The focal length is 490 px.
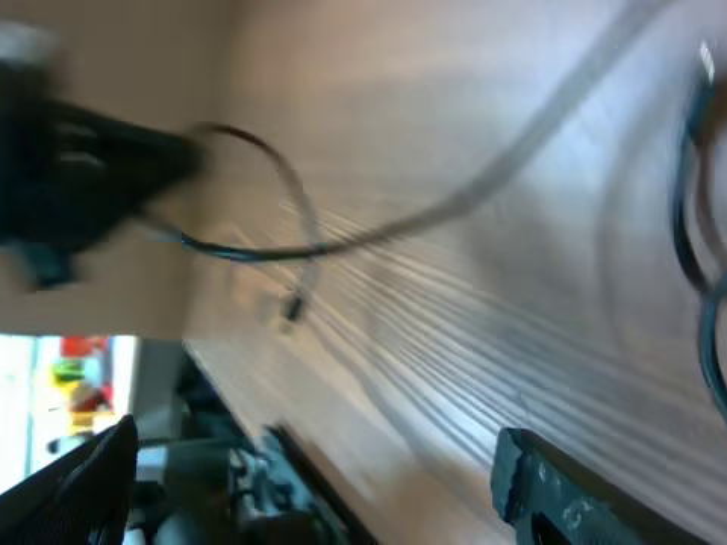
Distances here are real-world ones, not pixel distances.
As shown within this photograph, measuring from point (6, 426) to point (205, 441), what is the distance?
2.661ft

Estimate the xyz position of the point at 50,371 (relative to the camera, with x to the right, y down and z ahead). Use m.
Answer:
(-1.314, 0.417, 1.947)

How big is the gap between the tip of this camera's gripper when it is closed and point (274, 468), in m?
0.416

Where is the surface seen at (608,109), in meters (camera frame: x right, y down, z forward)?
(0.120, -0.080, 0.251)

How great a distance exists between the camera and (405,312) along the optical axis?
0.369 metres

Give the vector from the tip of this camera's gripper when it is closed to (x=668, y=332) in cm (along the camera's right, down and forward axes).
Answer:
(14.1, -0.9, 13.1)

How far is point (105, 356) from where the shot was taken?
6.735 feet

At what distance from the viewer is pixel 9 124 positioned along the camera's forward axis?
19.8cm

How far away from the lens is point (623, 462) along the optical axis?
238 mm

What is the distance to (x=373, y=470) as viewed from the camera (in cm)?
39.1

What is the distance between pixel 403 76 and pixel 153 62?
0.523 meters

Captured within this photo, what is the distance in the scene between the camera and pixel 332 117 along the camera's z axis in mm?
470

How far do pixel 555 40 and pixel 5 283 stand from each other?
786 millimetres

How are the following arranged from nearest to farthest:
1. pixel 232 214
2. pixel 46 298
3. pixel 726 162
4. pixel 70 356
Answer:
pixel 726 162, pixel 232 214, pixel 46 298, pixel 70 356

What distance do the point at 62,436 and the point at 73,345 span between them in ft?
1.252

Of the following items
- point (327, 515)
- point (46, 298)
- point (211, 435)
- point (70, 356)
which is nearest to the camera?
point (327, 515)

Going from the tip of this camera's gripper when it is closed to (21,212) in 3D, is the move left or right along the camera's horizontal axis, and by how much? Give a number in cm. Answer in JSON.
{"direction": "left", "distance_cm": 14.2}

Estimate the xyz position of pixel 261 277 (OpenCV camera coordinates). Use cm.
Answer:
(-12.5, 0.6, 58.9)

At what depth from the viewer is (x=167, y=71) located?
2.428 ft

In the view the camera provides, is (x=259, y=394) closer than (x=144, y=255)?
Yes

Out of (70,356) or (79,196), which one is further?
(70,356)

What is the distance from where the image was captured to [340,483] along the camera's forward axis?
1.408 feet

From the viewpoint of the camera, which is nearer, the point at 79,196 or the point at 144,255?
the point at 79,196

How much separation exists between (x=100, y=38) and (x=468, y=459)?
0.745m

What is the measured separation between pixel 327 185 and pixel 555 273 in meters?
0.255

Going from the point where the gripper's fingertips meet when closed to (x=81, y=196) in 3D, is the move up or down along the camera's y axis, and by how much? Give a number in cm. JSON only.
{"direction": "up", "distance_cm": 7.0}

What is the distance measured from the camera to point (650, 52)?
0.237 metres
